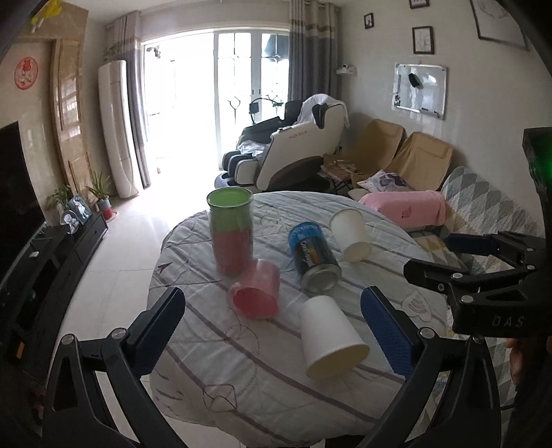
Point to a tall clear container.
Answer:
(231, 231)

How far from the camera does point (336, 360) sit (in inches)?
6.97

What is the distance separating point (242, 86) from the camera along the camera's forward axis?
7.732 ft

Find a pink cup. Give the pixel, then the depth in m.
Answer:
[255,293], 0.249 m

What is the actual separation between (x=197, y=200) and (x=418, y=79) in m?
2.40

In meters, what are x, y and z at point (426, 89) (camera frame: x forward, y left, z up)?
(1.043, -1.206, 1.068)

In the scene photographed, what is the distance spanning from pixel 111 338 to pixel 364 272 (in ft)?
1.20

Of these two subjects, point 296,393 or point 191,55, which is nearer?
point 296,393

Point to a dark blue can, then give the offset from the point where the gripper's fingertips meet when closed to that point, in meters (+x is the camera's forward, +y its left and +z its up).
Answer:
(314, 258), offset (0.166, -0.062, -0.010)

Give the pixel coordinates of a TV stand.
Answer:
[52,262]

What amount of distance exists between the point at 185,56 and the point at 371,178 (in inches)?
118.65

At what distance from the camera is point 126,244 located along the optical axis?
1476mm

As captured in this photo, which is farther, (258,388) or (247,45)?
(247,45)

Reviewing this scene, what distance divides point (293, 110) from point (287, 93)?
37.5 centimetres

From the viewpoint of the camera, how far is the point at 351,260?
0.36 metres

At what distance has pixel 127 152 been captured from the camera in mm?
1958

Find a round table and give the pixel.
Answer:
(242, 372)

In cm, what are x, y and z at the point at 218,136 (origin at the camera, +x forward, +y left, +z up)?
(262.9, 70.7, 122.9)

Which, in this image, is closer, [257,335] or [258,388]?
[258,388]

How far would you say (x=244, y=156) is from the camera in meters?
1.89

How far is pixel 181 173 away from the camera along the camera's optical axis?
2804 mm

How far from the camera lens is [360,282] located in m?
0.33

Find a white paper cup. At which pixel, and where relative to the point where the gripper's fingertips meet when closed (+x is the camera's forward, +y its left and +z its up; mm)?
(329, 338), offset (54, -58, -75)
